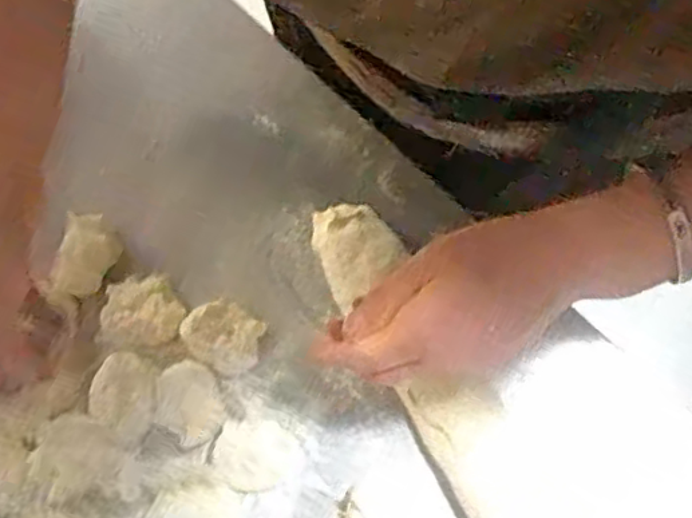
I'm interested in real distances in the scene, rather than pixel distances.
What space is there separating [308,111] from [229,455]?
231 mm

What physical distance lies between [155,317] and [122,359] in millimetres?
32

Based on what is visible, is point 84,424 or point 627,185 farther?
point 84,424

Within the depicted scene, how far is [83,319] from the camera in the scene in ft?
1.550

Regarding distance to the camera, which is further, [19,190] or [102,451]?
[102,451]

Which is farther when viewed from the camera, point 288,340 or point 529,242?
point 288,340

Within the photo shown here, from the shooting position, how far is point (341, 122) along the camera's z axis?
0.513m

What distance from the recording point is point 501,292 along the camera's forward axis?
1.124 ft

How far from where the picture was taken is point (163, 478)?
0.457 m

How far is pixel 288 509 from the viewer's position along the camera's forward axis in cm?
45.4

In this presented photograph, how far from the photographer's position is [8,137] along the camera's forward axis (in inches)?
14.75

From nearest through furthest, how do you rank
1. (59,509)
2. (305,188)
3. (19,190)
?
(19,190), (59,509), (305,188)

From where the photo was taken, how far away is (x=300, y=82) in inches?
20.61

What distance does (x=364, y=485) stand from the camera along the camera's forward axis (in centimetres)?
45.6

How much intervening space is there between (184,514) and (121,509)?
37 millimetres

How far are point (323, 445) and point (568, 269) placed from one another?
0.199 metres

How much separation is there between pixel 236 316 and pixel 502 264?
18.5 centimetres

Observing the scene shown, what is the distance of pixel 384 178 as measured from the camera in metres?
0.503

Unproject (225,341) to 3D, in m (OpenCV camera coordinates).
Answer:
(-0.073, 0.050, 0.459)

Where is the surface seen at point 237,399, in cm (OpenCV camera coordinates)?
(-6.6, 8.6, 46.4)

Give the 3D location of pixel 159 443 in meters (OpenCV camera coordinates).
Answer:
(-0.112, 0.111, 0.460)

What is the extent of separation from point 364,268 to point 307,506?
5.76 inches

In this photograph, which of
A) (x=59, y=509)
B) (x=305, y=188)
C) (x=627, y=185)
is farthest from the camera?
(x=305, y=188)
